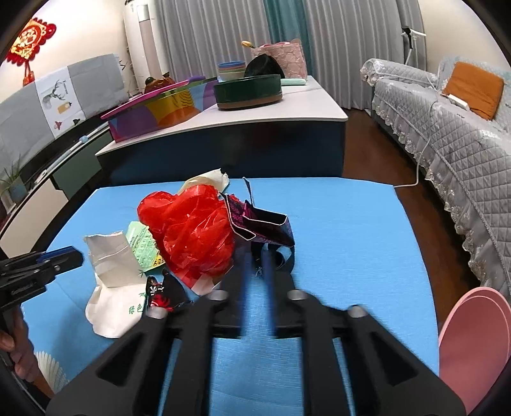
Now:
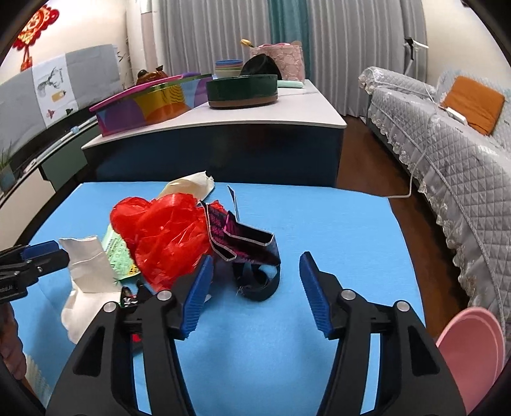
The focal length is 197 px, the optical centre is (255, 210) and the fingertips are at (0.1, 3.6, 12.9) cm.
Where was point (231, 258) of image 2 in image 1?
[251, 238]
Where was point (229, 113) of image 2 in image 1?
[238, 114]
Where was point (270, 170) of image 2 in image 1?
[279, 164]
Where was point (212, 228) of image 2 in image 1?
[232, 215]
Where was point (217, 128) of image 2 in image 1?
[227, 128]
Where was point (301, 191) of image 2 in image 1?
[310, 182]
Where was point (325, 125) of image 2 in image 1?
[328, 119]
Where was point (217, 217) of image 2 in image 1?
[235, 206]
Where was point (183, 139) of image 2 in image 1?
[196, 140]
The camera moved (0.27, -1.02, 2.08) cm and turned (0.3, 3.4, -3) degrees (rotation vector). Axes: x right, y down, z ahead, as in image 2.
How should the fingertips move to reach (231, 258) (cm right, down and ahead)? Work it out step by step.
Match in image 1: (251, 238)
Lens distortion: too large to triangulate
Depth ≈ 13.3 cm
Right of the camera = (x - centre x) · depth / focal length = (231 - 255) · 13.3 / 197 = -1.6 cm
Down from the camera = (y - centre y) · depth / focal length = (258 - 210) · 13.3 / 197 = 3.2 cm
From the fingertips = (right, down, depth) - fingertips = (-1.6, 3.2, 13.3) - (0.1, 3.6, 12.9) = (-1.7, -0.4, 0.4) cm
Would closing now pinch that exact spot? yes
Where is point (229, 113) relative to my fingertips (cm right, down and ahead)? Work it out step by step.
Match in image 1: (238, 114)
Lens distortion: small
Without the rotation = (238, 114) rotated by (-0.3, -3.4, 3) degrees = (231, 114)
Shift in x = 231 - 229 = 2 px, too small to triangulate
Depth ≈ 29.3 cm
Right of the camera ≈ -4.2 cm
Down from the camera ≈ -15.8 cm
From the fingertips = (right, down, depth) - fingertips = (-4.2, -15.8, 29.3) - (0.1, 3.6, 12.9) = (-4.3, -19.4, 16.4) cm
Would closing now pinch that exact spot? no
